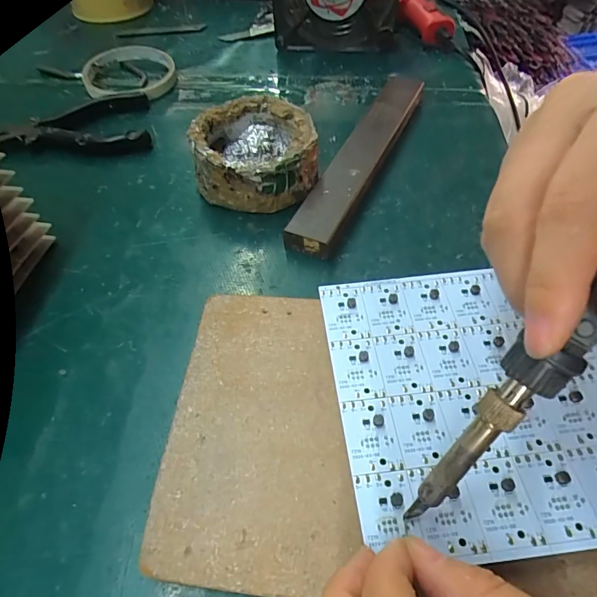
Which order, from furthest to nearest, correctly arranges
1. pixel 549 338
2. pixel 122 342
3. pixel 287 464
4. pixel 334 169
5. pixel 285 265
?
pixel 334 169 > pixel 285 265 > pixel 122 342 > pixel 287 464 > pixel 549 338

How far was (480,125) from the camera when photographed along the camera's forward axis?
339 mm

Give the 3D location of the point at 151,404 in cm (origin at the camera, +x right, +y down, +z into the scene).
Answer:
(-7.1, 5.1, 20.0)

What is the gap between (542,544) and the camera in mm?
145

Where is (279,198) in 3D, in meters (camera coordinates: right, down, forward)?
(-0.012, -0.065, 0.273)

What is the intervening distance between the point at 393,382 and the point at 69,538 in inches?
5.76

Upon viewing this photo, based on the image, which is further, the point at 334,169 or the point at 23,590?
the point at 334,169

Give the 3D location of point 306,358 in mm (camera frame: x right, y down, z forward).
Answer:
(4, 29, 203)

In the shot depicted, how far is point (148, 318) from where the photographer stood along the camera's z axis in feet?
0.76

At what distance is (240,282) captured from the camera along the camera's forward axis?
0.809ft

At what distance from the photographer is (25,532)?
0.550 feet

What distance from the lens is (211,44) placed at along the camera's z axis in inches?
17.17

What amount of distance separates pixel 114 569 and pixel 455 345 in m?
0.17

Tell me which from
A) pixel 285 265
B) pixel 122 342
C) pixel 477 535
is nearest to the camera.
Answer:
pixel 477 535

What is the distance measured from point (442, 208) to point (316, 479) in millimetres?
196

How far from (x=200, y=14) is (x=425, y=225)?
0.40 m

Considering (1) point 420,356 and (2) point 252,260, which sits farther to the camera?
(2) point 252,260

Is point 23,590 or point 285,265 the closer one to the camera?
point 23,590

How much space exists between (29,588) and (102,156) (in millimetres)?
278

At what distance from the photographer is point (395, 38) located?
1.365 feet

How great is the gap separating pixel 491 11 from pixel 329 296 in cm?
110.1

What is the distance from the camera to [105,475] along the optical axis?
0.592ft

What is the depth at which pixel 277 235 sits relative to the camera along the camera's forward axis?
268mm
